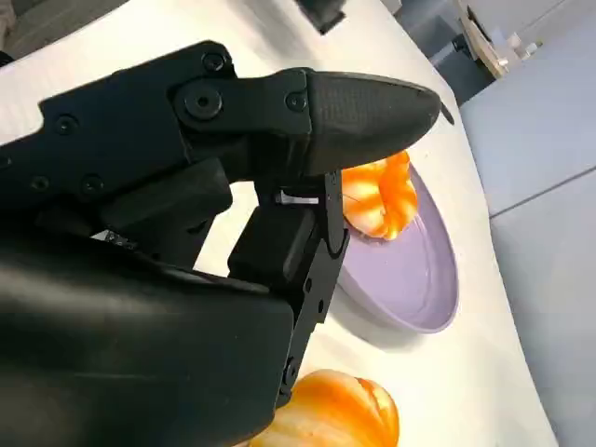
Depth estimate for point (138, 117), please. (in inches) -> The depth is 2.5 in.
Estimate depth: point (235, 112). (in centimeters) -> I'd estimate 6.9 cm.
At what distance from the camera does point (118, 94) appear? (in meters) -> The camera is 0.064 m from point (118, 94).
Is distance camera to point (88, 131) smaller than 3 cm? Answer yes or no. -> no
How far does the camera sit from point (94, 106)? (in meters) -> The camera is 0.063 m from point (94, 106).
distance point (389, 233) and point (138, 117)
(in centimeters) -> ~25.1 cm
